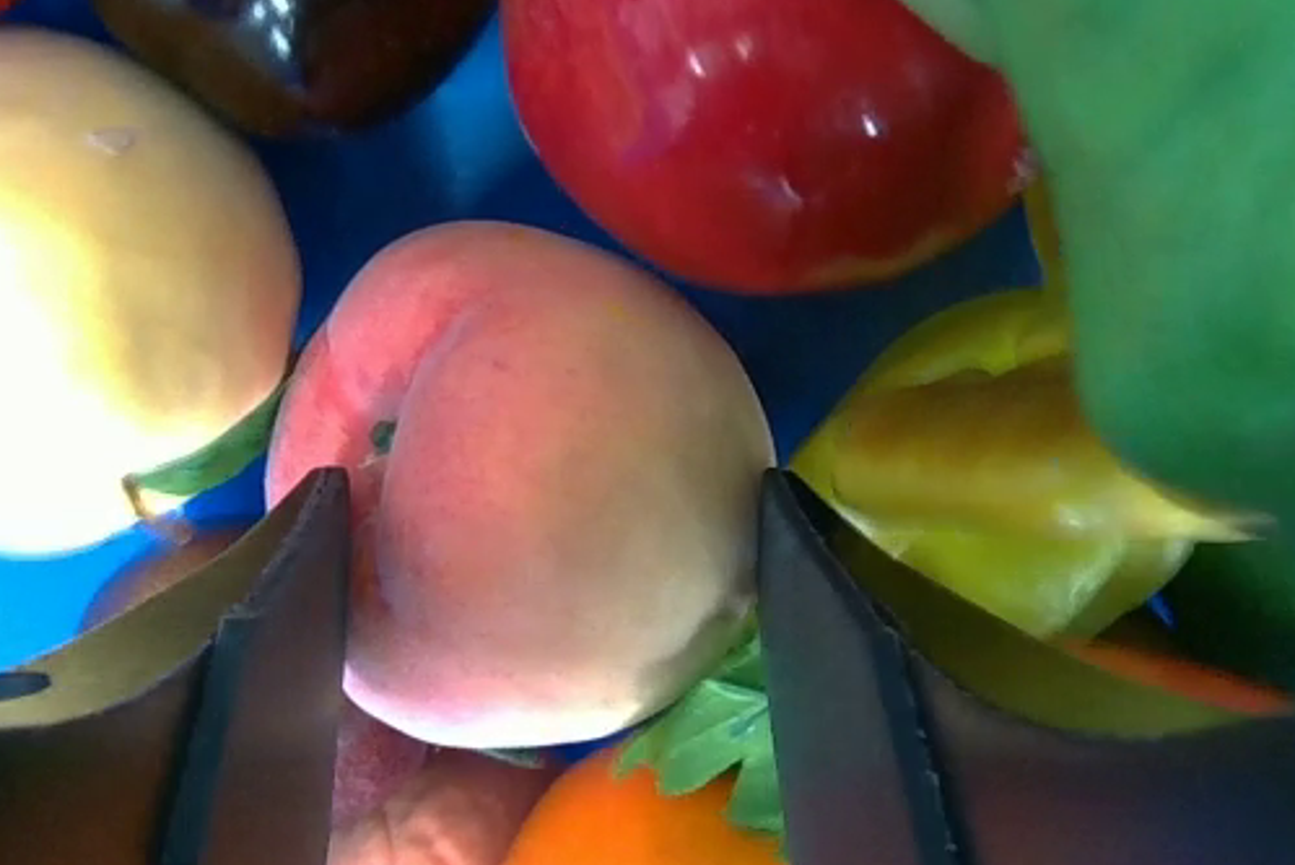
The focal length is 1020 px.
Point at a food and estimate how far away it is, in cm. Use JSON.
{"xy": [546, 429], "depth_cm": 12.5}
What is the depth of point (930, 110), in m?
0.12
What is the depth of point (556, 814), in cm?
17.1
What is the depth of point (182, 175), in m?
0.14
